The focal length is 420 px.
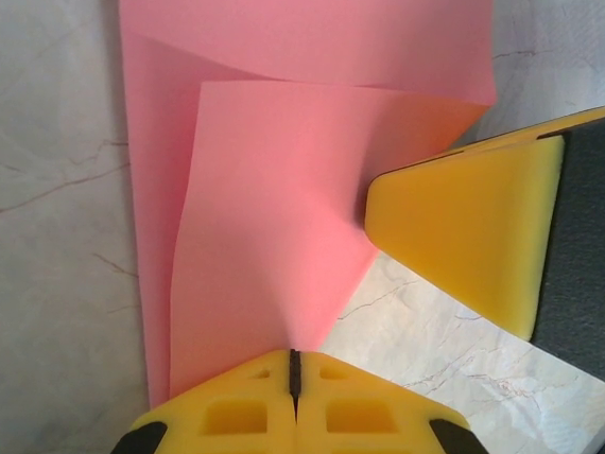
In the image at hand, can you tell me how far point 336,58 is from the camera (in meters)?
0.084

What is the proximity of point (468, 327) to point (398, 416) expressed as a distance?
9.6cm

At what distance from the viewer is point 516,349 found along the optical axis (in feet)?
0.612

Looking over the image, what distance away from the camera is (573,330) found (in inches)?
2.70

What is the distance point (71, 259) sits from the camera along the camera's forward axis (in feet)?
0.200

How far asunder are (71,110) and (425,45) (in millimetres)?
80

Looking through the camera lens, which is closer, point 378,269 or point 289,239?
point 289,239

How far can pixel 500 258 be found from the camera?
0.072m

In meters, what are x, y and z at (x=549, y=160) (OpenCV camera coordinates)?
(0.039, -0.011, 0.067)

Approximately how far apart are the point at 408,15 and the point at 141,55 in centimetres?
6.3

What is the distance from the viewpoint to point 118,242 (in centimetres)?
6.5

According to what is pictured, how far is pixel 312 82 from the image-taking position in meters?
0.081

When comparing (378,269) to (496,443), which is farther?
(496,443)

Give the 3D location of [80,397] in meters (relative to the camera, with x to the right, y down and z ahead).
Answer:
(-0.036, 0.028, 0.067)

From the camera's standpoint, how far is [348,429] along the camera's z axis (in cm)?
7.3

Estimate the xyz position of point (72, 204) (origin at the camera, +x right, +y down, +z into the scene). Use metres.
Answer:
(-0.033, -0.003, 0.059)

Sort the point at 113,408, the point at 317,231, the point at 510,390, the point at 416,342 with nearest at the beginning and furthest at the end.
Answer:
1. the point at 113,408
2. the point at 317,231
3. the point at 416,342
4. the point at 510,390

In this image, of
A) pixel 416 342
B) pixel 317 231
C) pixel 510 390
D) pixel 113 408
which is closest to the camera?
pixel 113 408

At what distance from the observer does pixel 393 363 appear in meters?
0.124

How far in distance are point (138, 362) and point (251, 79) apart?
0.053m

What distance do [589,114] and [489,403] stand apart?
0.133 meters

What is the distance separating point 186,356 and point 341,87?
0.062 meters

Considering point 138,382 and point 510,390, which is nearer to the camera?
point 138,382
